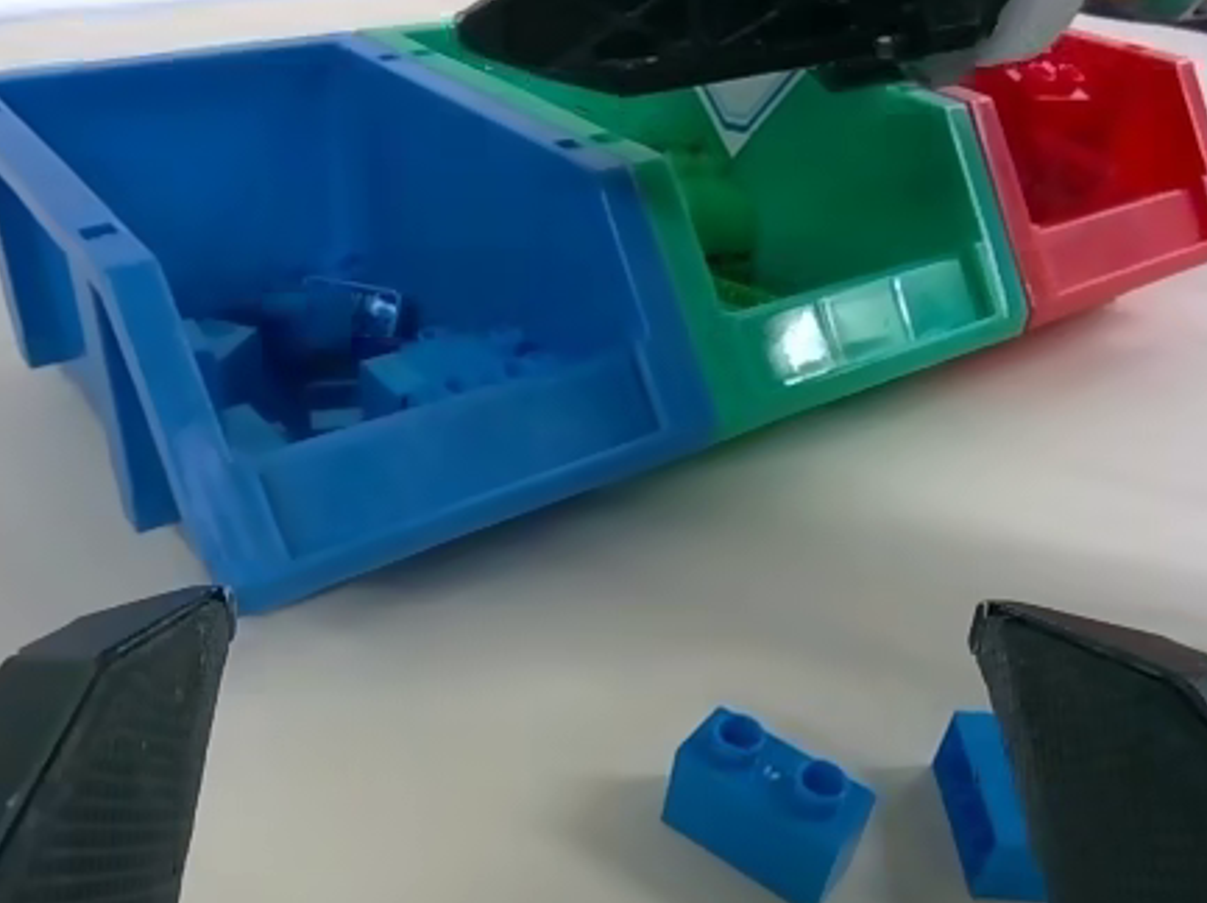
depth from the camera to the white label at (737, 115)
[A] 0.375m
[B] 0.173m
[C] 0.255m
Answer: A
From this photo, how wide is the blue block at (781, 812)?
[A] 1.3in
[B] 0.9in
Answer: B
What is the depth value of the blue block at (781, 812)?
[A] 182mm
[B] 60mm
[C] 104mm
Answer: A
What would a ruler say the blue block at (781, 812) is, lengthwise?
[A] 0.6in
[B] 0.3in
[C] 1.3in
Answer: C
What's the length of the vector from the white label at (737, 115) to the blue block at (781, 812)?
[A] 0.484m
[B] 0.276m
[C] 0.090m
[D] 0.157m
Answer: B
